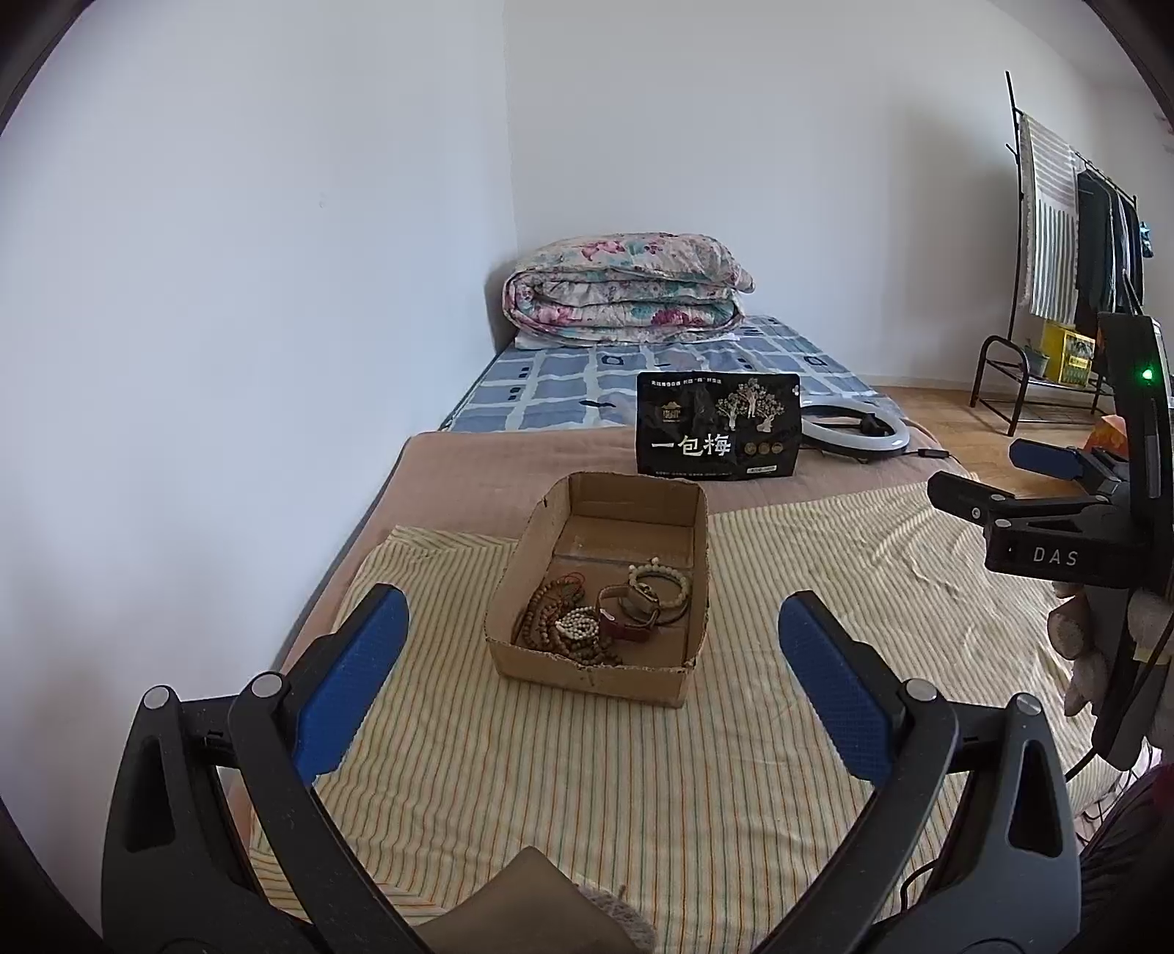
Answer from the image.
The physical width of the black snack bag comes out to six inches.
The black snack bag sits twenty-four inches from the camera.
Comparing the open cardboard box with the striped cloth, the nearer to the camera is the striped cloth.
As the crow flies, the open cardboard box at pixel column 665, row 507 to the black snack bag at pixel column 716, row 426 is six inches.
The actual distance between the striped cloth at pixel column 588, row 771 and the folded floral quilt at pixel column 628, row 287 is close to forty-eight inches.
